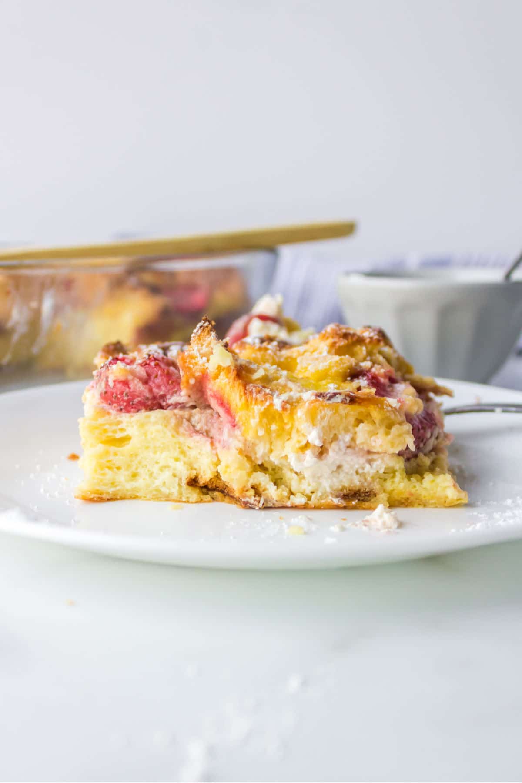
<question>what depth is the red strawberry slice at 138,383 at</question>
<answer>347 mm</answer>
